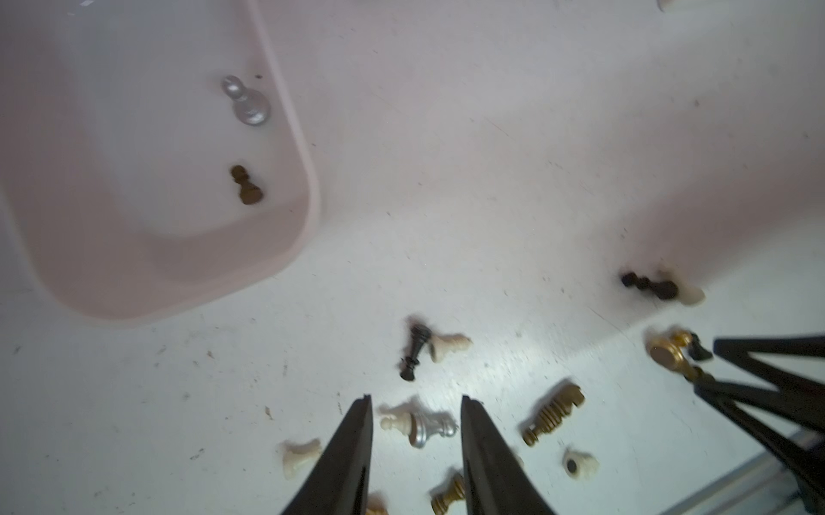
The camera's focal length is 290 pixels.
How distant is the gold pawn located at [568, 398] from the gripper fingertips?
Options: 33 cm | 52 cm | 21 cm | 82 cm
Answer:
21 cm
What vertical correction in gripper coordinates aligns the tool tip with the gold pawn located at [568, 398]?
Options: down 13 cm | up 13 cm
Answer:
down 13 cm
